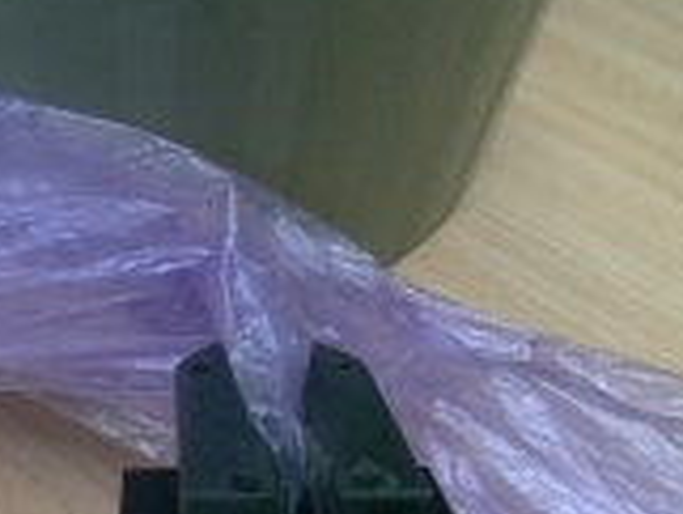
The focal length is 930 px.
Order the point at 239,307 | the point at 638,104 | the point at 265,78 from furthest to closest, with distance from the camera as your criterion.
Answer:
the point at 638,104 > the point at 265,78 > the point at 239,307

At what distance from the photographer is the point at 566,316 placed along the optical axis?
183mm

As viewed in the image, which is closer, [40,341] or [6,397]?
[40,341]

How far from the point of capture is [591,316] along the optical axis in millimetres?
184

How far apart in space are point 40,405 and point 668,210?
0.136m

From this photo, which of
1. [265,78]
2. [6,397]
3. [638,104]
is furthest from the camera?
[638,104]

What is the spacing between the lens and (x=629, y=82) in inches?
9.52

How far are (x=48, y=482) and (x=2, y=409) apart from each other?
0.055 ft

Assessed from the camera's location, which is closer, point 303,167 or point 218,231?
point 218,231

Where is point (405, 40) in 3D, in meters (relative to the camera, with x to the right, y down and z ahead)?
(0.008, -0.030, 0.137)

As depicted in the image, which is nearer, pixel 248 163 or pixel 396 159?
pixel 248 163

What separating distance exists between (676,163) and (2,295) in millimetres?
162

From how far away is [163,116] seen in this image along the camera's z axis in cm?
11.7

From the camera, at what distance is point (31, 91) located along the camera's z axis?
0.114 meters

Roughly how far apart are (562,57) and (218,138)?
14.6 centimetres

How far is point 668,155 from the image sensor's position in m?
0.222

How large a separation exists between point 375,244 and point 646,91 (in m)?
0.098

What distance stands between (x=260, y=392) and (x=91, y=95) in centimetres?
4.5

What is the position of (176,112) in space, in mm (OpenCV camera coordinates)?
(-21, -18, 116)

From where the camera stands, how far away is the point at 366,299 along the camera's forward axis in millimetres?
118

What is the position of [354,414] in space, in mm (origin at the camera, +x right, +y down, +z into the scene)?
(1, 15, 88)

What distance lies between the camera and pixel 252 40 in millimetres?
125

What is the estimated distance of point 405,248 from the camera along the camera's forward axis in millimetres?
186
